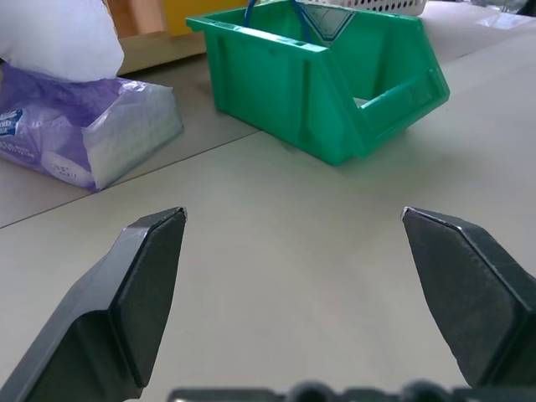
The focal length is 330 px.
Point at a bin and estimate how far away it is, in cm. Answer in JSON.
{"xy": [336, 100], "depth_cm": 19.5}
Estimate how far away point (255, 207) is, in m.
0.20
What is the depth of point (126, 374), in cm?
6.7
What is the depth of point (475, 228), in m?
0.08
